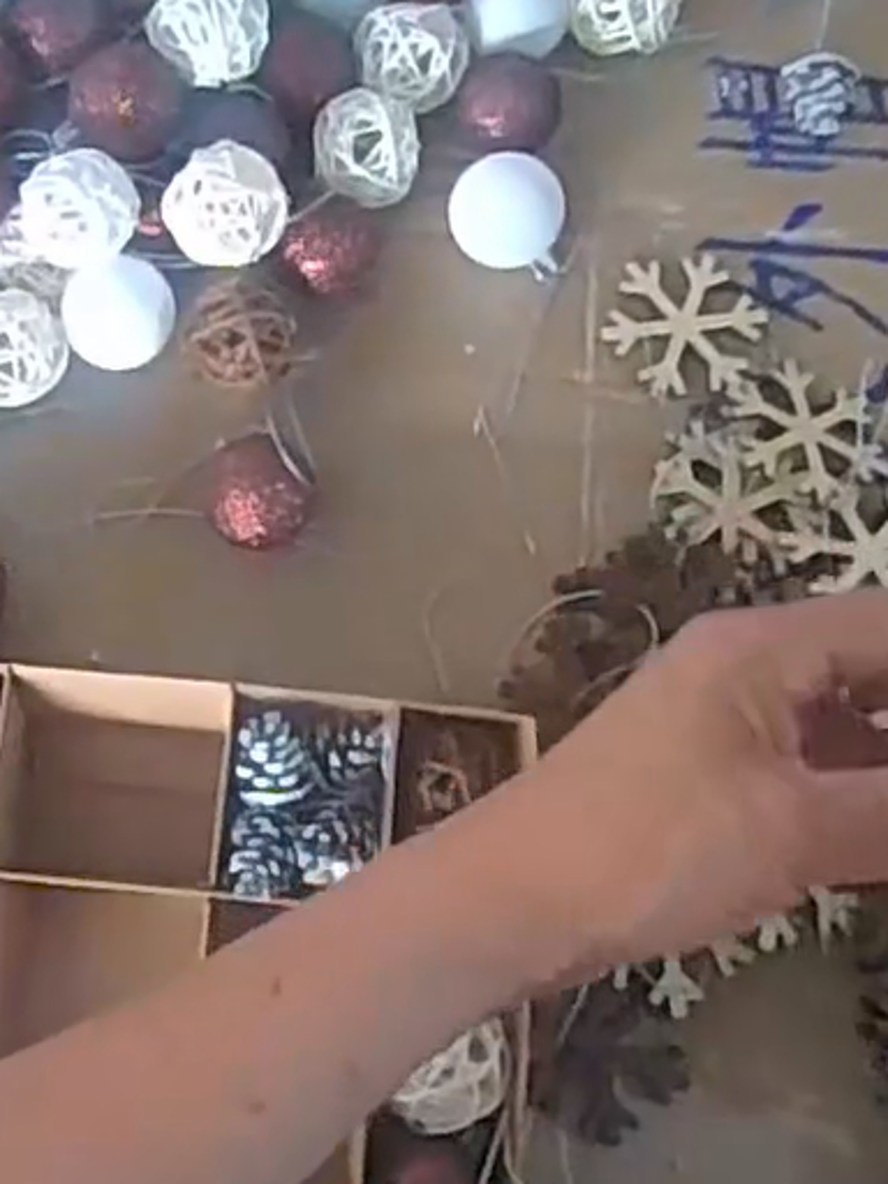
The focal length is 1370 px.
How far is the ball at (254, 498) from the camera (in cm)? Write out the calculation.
Opposite edges: (260, 431), (260, 551)
True size ≈ 3.9 cm
Size in the image = 551 - 431 = 120 px
Distance = focal length · true size / size in the image = 1370 · 3.9 / 120 = 44.5 cm
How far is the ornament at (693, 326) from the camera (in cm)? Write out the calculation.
Opposite edges: (599, 326), (767, 326)
True size ≈ 5.9 cm
Size in the image = 767 - 599 = 168 px
Distance = focal length · true size / size in the image = 1370 · 5.9 / 168 = 48.1 cm
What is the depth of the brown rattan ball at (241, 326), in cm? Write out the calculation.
Opposite edges: (184, 332), (298, 332)
True size ≈ 3.9 cm
Size in the image = 298 - 184 = 114 px
Distance = focal length · true size / size in the image = 1370 · 3.9 / 114 = 46.9 cm
